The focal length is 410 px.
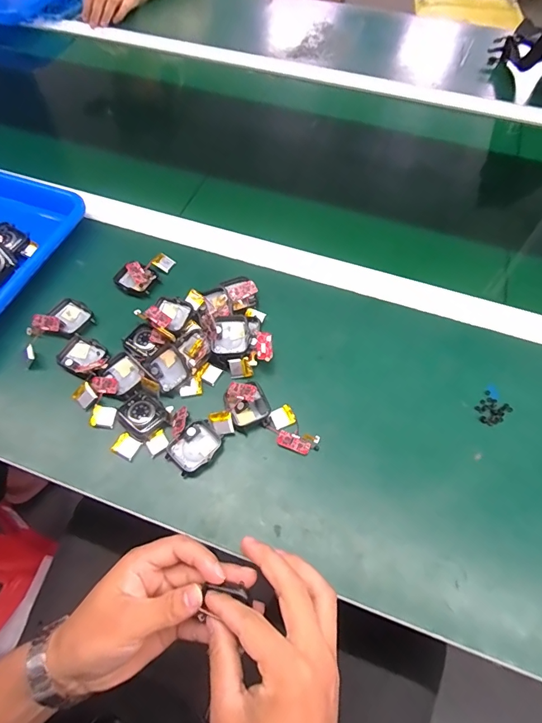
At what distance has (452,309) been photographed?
456 mm

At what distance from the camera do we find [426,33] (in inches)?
45.73

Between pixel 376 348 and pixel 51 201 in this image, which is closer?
pixel 376 348

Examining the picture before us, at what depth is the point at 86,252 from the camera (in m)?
0.498

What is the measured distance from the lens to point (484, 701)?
787 millimetres

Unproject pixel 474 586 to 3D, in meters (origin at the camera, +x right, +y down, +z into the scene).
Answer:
(0.159, 0.177, 0.324)

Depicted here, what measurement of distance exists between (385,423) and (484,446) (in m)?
0.091

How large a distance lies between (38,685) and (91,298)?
1.120ft

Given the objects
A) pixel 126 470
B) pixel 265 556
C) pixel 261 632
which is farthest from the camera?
pixel 126 470

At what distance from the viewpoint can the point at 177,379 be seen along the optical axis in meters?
0.402

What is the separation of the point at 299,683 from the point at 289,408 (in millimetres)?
210

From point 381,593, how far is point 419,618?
32 mm

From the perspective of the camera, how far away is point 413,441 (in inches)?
15.01

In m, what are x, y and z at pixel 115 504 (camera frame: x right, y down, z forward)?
(-0.133, 0.122, 0.352)

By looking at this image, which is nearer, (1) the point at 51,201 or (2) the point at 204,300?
(2) the point at 204,300

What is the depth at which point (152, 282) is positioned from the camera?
463 millimetres

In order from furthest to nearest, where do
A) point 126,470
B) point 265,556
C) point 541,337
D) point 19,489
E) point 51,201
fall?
point 19,489 > point 51,201 > point 541,337 > point 126,470 > point 265,556

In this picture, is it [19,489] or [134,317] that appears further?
[19,489]

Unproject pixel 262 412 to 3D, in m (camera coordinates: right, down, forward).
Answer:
(-0.008, 0.048, 0.391)

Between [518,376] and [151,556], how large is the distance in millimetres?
378

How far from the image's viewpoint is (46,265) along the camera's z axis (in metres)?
0.483

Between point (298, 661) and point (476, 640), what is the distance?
6.24 inches

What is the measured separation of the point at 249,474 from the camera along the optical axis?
1.207ft
